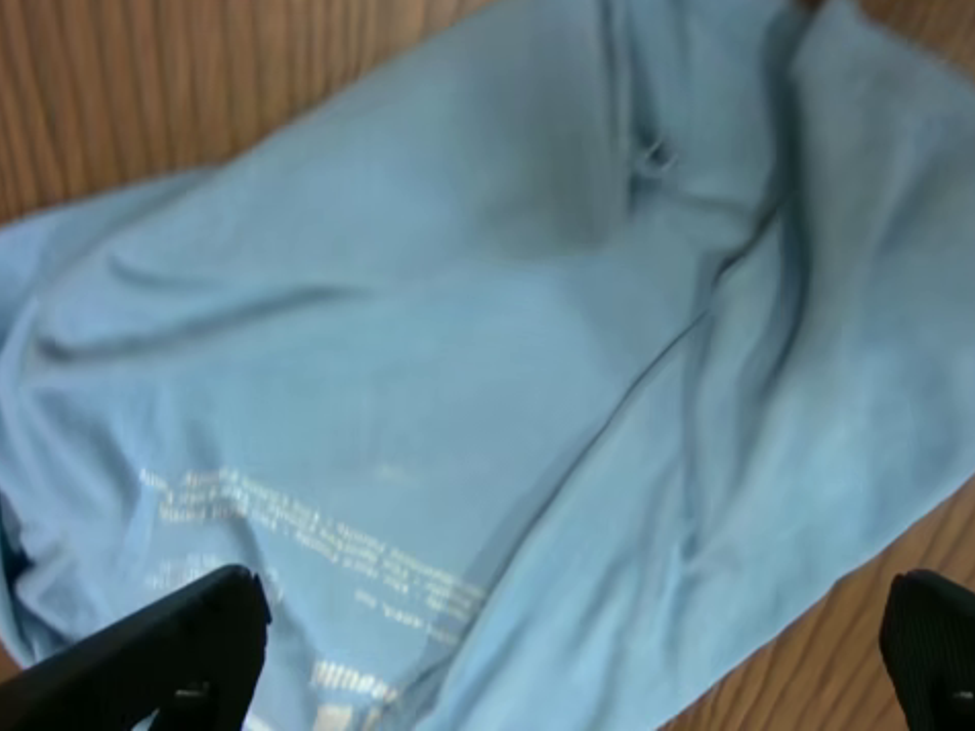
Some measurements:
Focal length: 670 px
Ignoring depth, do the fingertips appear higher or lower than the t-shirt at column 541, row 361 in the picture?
In the picture, the fingertips appear lower than the t-shirt at column 541, row 361.
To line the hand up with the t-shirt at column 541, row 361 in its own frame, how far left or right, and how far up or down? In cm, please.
The gripper should go 1.1cm to the left and 2.2cm down.
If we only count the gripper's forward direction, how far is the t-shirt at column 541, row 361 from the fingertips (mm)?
Still 130mm.
